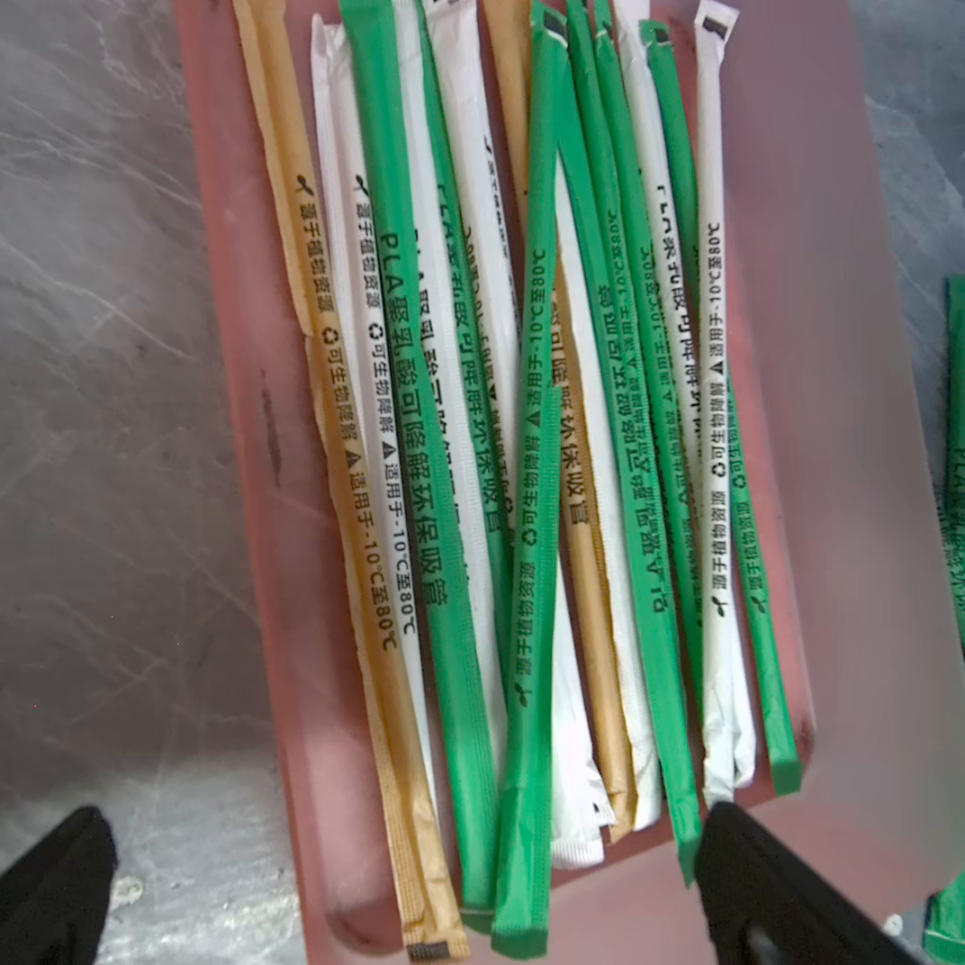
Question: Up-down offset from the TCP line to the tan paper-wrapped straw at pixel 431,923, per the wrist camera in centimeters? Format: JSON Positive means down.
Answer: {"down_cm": 6.0}

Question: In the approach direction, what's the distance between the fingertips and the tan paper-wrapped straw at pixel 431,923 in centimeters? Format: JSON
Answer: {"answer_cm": 2.2}

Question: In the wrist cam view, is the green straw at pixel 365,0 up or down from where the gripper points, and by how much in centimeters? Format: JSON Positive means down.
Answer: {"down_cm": -12.5}

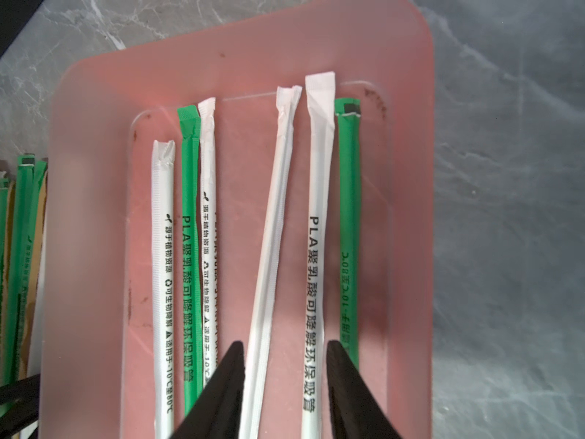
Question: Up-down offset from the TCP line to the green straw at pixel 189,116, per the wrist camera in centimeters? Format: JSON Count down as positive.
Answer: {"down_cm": -7.1}

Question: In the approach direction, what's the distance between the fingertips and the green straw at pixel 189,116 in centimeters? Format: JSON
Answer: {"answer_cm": 9.8}

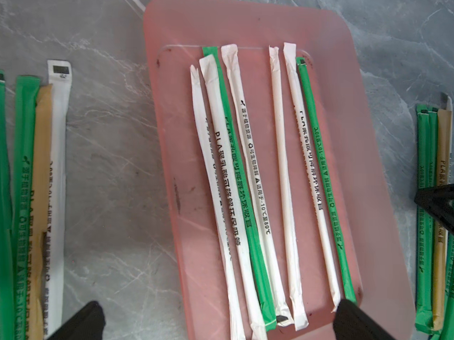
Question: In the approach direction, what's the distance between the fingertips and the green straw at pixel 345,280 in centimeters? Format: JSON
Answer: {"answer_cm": 9.7}

